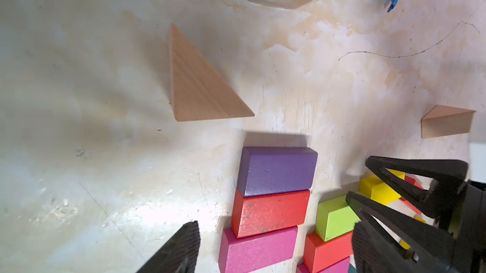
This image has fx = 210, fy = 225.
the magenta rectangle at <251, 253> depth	6.1 inches
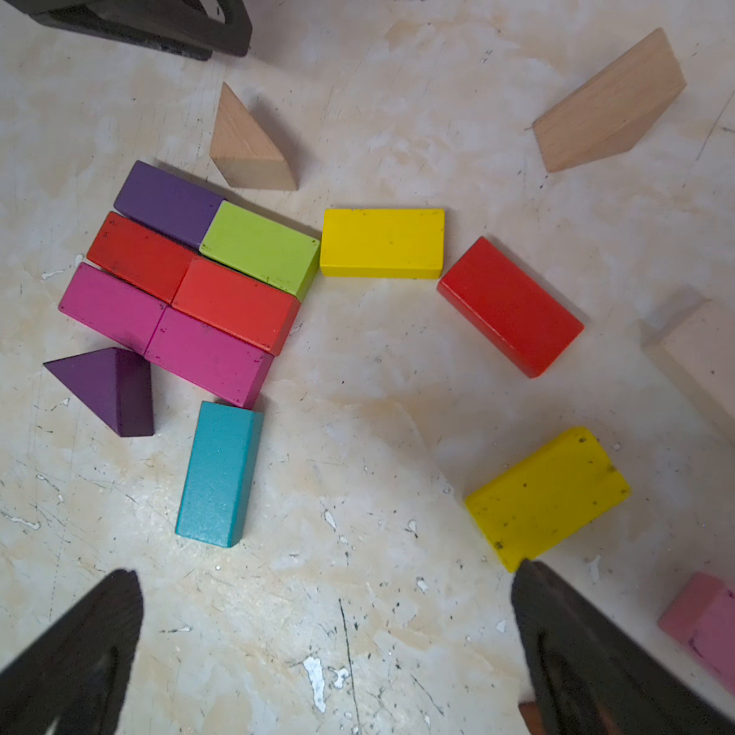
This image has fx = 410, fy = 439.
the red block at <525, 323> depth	7.5 inches
